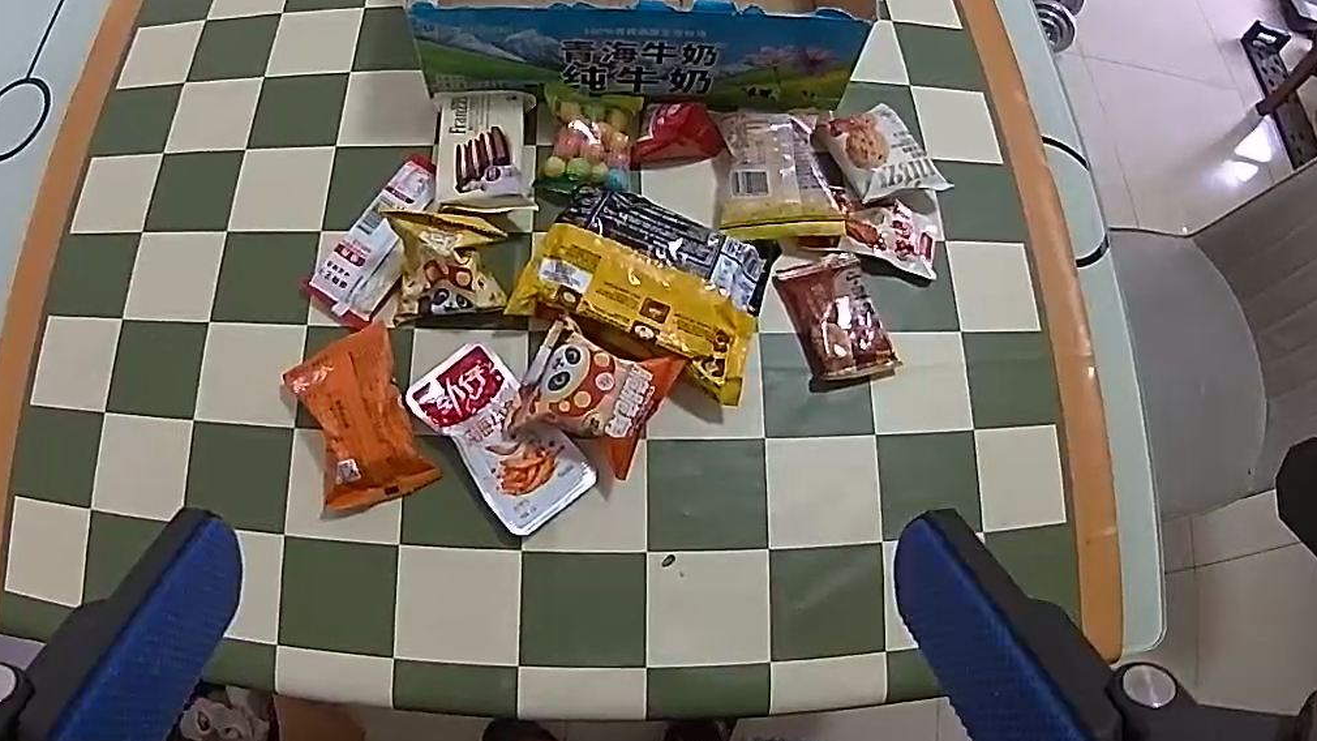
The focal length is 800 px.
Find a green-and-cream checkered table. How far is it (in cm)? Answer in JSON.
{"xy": [883, 476], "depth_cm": 52.2}
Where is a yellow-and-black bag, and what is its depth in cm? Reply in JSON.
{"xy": [642, 292], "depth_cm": 53.7}
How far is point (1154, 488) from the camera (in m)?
0.505
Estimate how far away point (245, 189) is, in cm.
61.5
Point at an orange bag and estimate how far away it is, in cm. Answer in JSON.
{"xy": [364, 419], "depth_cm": 51.3}
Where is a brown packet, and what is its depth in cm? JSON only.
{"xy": [836, 320], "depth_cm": 55.6}
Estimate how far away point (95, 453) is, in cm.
53.0
